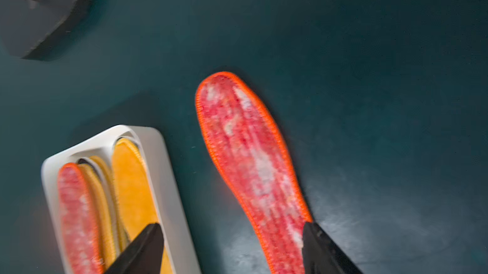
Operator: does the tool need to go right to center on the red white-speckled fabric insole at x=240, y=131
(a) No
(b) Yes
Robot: (b)
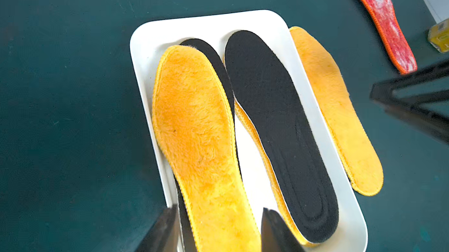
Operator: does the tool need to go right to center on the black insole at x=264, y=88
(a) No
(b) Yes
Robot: (b)
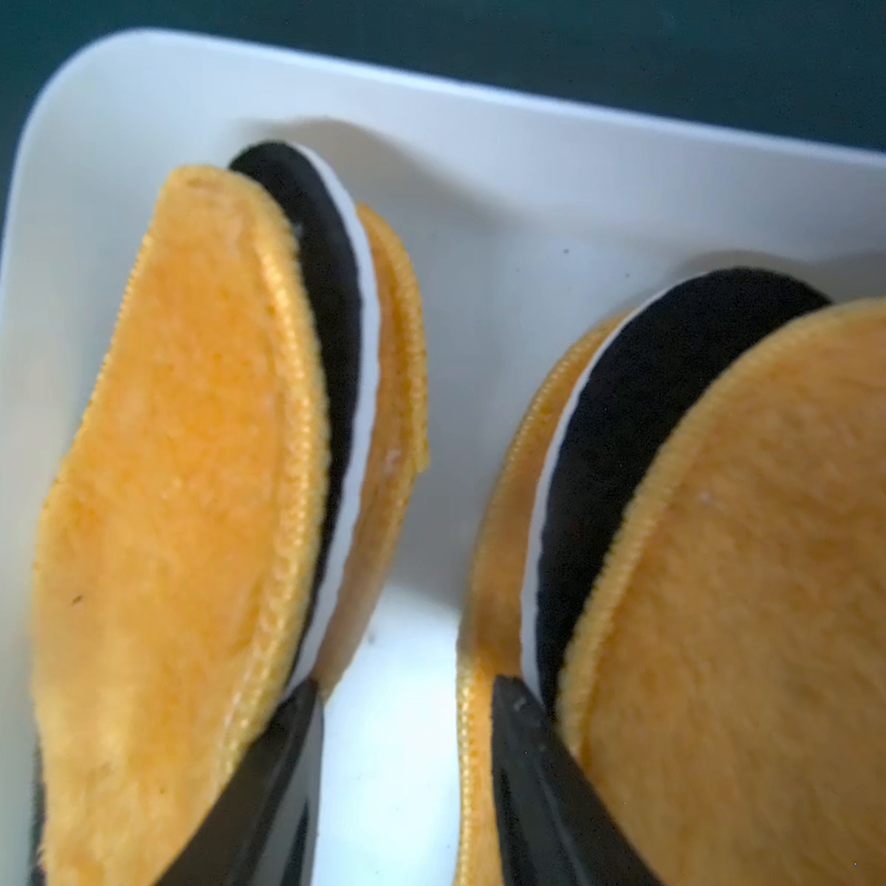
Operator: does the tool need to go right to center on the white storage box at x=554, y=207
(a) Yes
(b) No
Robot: (a)
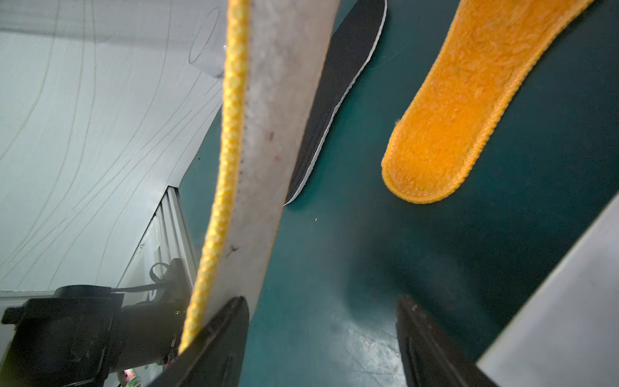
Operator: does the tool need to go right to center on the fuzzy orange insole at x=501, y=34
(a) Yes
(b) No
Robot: (a)
